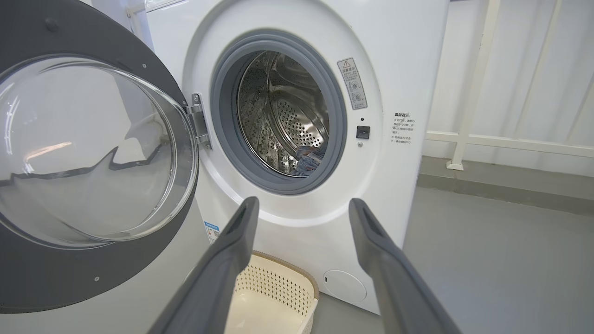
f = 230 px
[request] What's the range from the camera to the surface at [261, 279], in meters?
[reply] Roughly 0.586 meters.
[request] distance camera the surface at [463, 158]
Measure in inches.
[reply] Estimated at 42.7 inches.
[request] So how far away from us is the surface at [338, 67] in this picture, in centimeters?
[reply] Around 36.6 centimeters.
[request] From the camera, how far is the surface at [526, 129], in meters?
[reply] Looks like 0.914 meters.
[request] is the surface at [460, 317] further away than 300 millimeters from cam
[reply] Yes
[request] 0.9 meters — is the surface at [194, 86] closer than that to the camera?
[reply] Yes
